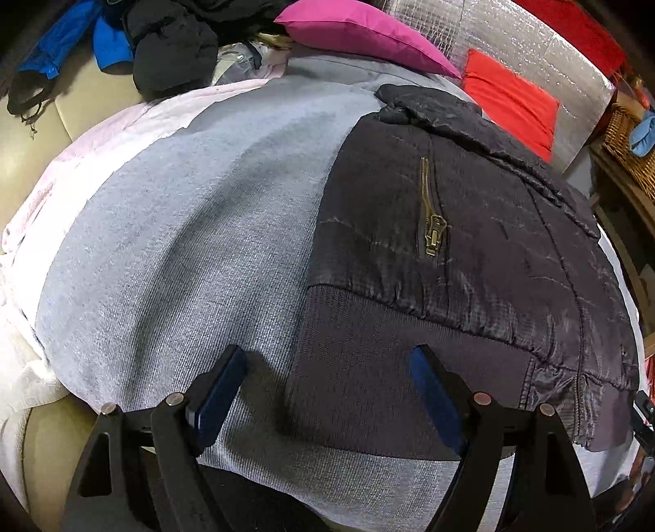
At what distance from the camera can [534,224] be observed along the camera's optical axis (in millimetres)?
209

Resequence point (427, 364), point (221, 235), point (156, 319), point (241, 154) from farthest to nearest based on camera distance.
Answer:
point (241, 154)
point (221, 235)
point (156, 319)
point (427, 364)

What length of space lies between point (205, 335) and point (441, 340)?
0.125 meters

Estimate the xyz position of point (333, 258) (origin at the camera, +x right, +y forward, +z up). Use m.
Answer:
(0.004, 0.134, 0.011)

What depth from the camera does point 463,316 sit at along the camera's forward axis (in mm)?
129

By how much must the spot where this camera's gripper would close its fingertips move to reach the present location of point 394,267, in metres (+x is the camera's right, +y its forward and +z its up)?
(0.038, 0.006, 0.042)

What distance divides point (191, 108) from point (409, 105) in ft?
1.070

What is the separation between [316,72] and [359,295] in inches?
21.03

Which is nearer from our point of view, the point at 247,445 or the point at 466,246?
the point at 247,445

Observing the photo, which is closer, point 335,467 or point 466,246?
point 335,467

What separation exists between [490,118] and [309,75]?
575mm

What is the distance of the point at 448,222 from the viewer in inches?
6.53

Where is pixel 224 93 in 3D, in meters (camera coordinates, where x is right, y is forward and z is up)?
(-0.179, 0.334, 0.334)

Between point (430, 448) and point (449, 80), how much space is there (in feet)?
2.621

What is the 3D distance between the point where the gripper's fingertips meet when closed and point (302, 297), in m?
0.029

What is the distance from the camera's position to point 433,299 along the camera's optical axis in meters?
0.130

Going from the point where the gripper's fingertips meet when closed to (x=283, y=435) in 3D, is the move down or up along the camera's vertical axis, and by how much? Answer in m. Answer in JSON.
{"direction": "down", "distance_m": 0.037}

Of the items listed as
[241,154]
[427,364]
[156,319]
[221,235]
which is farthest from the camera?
[241,154]

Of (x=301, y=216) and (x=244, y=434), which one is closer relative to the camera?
(x=244, y=434)

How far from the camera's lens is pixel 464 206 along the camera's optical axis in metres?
0.185

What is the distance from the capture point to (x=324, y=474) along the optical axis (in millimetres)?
94

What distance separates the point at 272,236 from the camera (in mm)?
154

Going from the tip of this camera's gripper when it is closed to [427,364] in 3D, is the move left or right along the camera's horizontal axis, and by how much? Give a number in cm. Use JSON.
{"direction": "right", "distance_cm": 4.1}

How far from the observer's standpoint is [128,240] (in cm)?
14.3

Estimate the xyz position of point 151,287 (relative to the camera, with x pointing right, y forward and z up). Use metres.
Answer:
(-0.106, 0.128, -0.005)

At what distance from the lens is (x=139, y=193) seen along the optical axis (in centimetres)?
16.8

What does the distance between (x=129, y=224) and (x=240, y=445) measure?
17.4 centimetres
